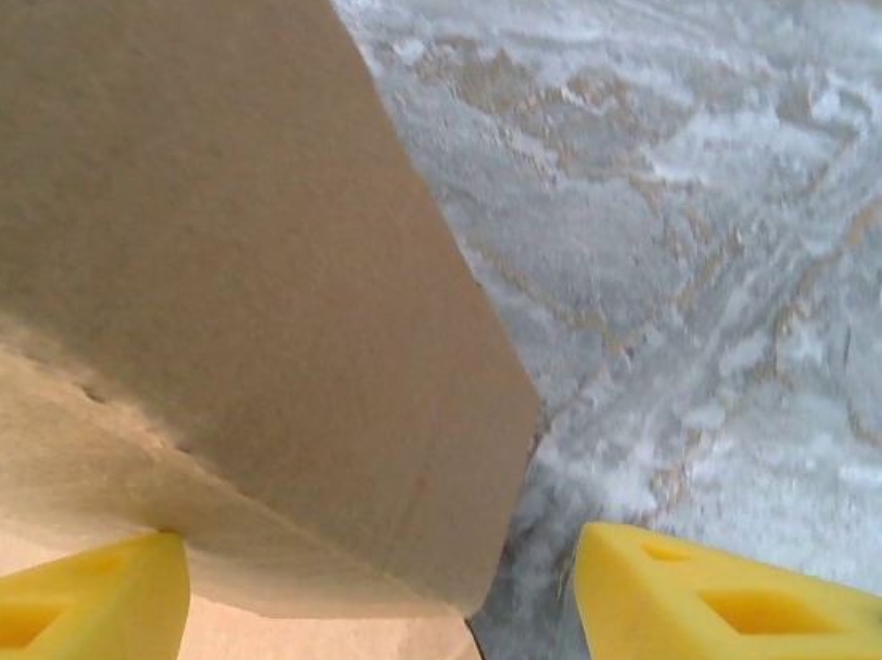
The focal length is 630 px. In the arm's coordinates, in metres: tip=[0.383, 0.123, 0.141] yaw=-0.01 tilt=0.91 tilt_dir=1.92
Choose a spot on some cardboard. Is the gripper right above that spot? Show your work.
Cardboard: pixel (96, 220)
Where the gripper would land: (542, 563)
Error right in the picture ≈ 0.001 m
Error up in the picture ≈ 0.025 m
Picture right, in the arm's axes = (cos(yaw), sin(yaw)) = (cos(-0.01), sin(-0.01)) = (1.000, -0.010)
Picture up, in the arm's axes = (-sin(yaw), cos(yaw)) = (0.010, 1.000)
Move = error right * picture right + error up * picture up = 0.001 * (1.000, -0.010) + 0.025 * (0.010, 1.000) = (0.001, 0.025) m
Goal = tip + move = (0.383, 0.123) + (0.001, 0.025) = (0.384, 0.148) m
Length of the move = sqrt(0.001^2 + 0.025^2) = 0.025 m
Lined up (within 0.02 m)? 0.025 >= 0.02, so no
